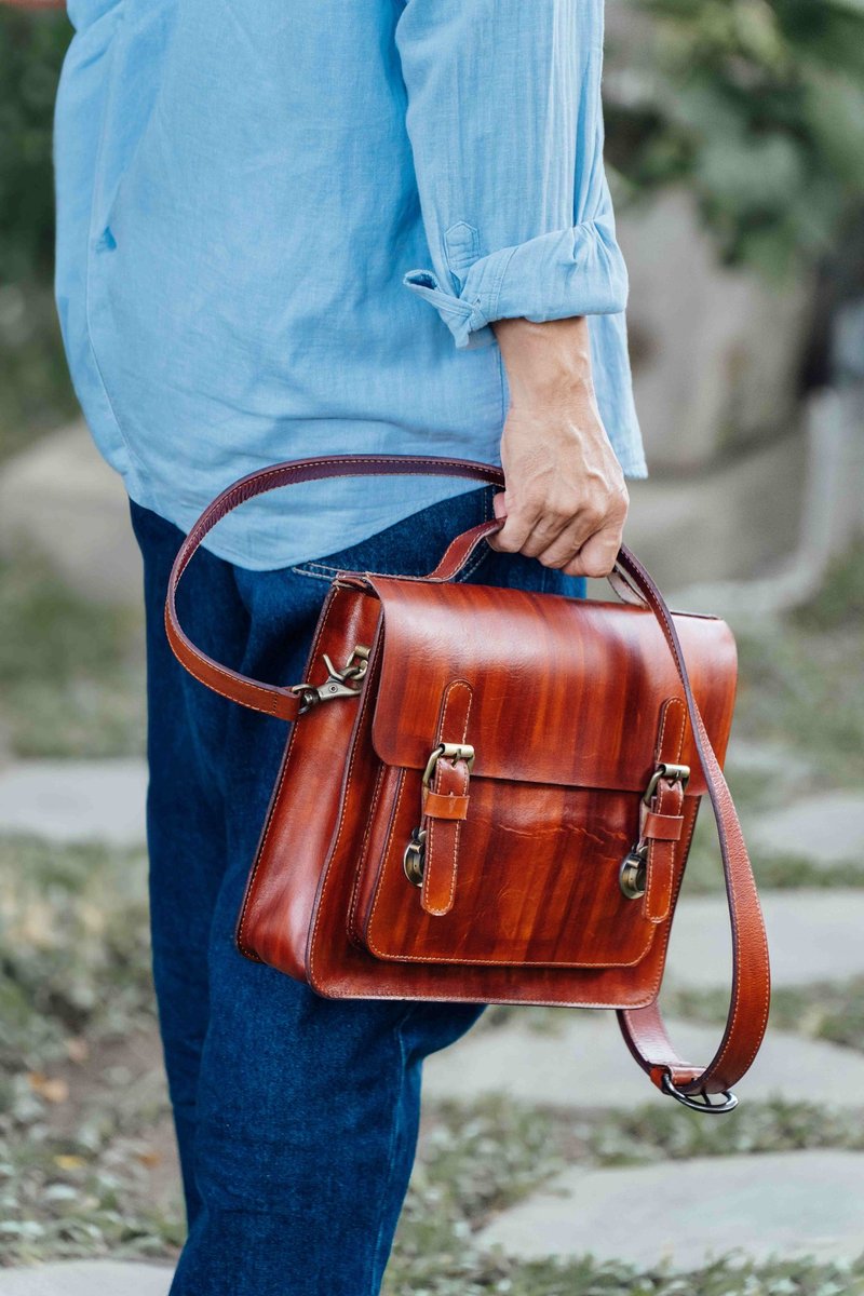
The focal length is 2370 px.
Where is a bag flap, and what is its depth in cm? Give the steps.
Pixel: (543, 682)
Edge pixels: (382, 663), (732, 705)
Size in pixels = √((732 - 382)² + (705 - 663)²) = 353 px
Actual size ≈ 23.6 cm
Distance = focal length · actual size / size in pixels = 2370 · 23.6 / 353 = 158.4 cm
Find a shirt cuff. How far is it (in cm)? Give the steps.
Pixel: (532, 283)
Edge pixels: (419, 296), (623, 261)
Size in pixels = √((623 - 419)² + (296 - 261)²) = 207 px
Actual size ≈ 13.1 cm
Distance = focal length · actual size / size in pixels = 2370 · 13.1 / 207 = 150.0 cm
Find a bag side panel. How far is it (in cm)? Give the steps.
Pixel: (304, 801)
Edge pixels: (268, 960), (354, 591)
Size in pixels = √((354 - 268)² + (960 - 591)²) = 379 px
Actual size ≈ 24.9 cm
Distance = focal length · actual size / size in pixels = 2370 · 24.9 / 379 = 155.7 cm
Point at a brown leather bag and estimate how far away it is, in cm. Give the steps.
Pixel: (498, 793)
Edge pixels: (202, 518), (757, 1037)
Size in pixels = √((757 - 202)² + (1037 - 518)²) = 760 px
Actual size ≈ 50.4 cm
Distance = focal length · actual size / size in pixels = 2370 · 50.4 / 760 = 157.2 cm
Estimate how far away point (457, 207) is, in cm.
150.8
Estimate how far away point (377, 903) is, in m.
1.524
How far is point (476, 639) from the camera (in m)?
1.554
